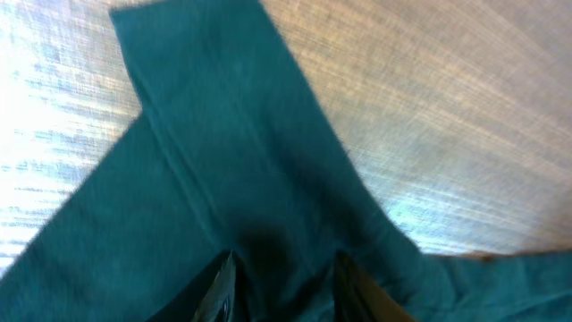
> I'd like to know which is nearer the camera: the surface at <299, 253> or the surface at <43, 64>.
surface at <43, 64>
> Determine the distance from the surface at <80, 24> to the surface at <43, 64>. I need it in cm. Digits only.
1.6
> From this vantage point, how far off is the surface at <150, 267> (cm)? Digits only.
9.6
